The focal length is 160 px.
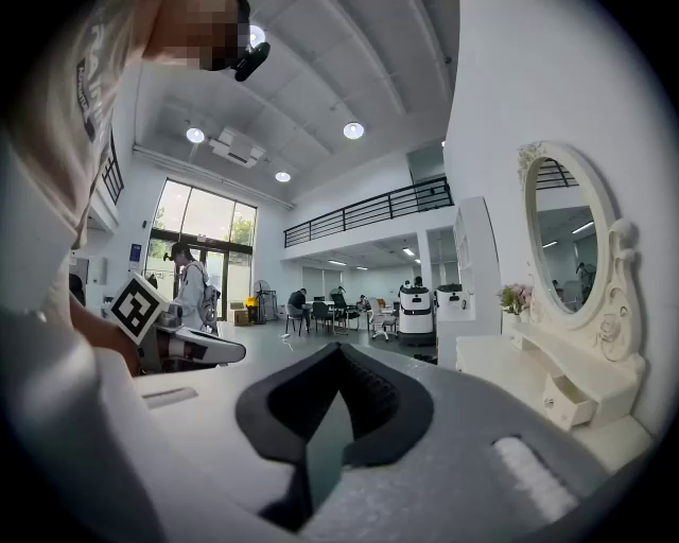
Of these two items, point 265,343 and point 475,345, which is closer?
point 475,345

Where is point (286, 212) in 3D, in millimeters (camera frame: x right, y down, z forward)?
(-2127, -2114, 6130)

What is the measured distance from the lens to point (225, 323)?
381.5 centimetres

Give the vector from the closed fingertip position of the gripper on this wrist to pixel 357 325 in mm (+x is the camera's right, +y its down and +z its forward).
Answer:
(449, 1497, 3881)

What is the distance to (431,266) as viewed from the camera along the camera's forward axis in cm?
310.4

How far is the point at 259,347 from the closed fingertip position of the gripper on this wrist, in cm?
310.7

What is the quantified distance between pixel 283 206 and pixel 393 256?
177.92 inches

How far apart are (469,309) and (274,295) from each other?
5296 millimetres

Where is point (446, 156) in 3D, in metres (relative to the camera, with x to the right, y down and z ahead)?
(1.937, -1.984, 2.285)

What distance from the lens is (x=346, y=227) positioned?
4.47m

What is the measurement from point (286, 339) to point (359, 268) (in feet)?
12.99

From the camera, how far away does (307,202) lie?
5560 mm

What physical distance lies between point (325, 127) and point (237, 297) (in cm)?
550.3

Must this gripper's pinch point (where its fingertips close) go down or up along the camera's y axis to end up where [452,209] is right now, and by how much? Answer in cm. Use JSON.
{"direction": "up", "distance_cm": 122.9}

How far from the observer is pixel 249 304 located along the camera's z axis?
4393 mm

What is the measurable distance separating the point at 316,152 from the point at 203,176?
138.92 inches

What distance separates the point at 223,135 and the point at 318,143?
2548 mm

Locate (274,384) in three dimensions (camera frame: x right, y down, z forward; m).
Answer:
(-0.029, 0.052, 0.058)

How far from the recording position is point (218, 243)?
4.15m

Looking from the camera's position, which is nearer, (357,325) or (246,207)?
(357,325)

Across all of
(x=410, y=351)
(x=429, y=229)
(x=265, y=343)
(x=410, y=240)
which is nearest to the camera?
(x=410, y=351)

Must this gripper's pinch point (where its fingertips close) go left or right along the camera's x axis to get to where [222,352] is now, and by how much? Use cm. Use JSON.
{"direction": "left", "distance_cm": 15.3}

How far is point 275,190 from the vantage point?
5498mm

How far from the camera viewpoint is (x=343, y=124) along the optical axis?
3364 mm

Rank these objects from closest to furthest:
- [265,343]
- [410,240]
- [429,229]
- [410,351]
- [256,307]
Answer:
[410,351]
[265,343]
[429,229]
[410,240]
[256,307]

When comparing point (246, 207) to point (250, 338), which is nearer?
point (250, 338)

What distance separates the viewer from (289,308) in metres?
3.48
